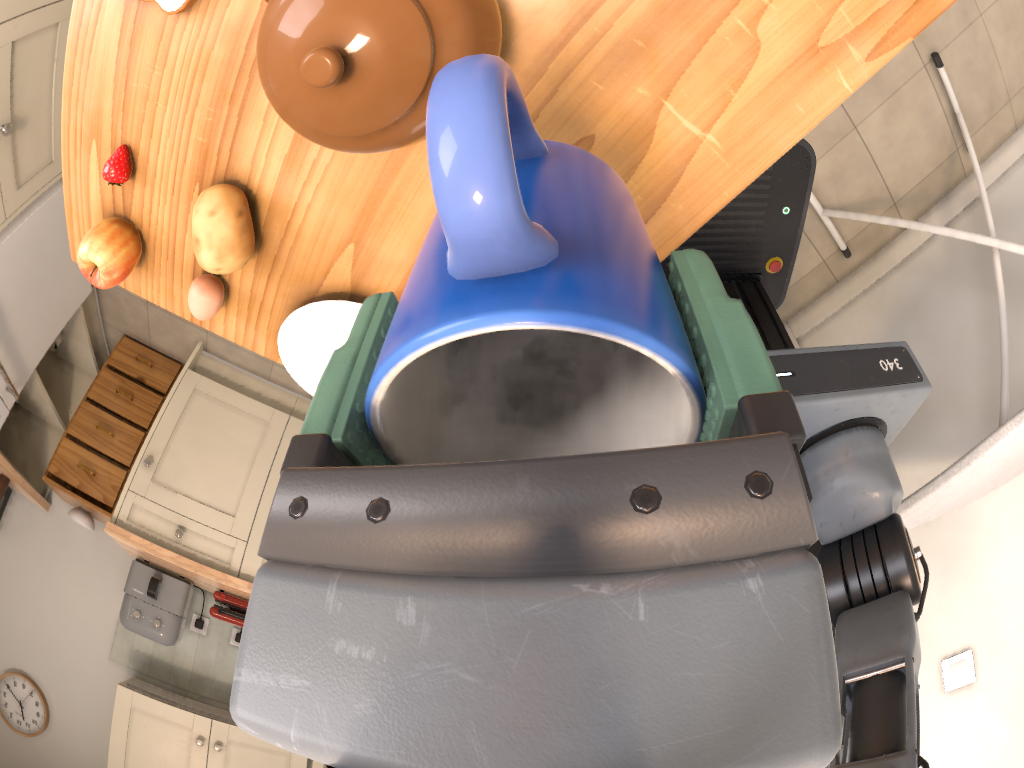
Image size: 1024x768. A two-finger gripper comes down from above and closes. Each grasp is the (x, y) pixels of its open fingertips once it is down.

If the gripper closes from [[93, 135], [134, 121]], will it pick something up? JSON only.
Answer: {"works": false, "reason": "misses"}

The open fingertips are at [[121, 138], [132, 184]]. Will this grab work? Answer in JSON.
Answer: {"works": true}

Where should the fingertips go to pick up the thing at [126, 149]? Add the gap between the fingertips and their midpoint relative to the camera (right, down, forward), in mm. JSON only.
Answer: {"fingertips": [[115, 130], [131, 192]], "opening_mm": 72, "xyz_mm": [-385, -220, 270]}

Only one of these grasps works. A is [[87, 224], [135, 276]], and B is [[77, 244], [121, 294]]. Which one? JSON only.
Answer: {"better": "A", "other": "slips"}

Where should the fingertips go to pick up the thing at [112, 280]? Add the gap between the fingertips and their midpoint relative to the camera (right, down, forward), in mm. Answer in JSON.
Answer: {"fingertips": [[88, 222], [133, 279]], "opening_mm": 90, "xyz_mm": [-441, -146, 320]}

